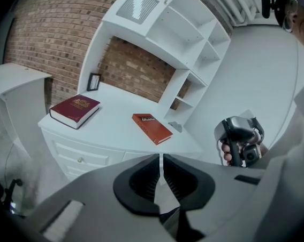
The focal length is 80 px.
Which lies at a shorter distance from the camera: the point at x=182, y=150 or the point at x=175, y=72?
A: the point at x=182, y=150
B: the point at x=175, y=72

A

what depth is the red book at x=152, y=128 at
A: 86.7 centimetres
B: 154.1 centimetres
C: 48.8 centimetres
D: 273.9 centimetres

C

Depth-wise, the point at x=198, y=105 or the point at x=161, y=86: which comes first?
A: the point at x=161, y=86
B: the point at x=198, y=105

A

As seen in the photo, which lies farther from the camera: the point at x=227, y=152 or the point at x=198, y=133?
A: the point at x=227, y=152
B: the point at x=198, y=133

B

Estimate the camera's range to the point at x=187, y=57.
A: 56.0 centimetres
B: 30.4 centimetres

A

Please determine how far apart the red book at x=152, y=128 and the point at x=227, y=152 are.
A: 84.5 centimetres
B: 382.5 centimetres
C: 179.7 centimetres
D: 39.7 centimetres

D

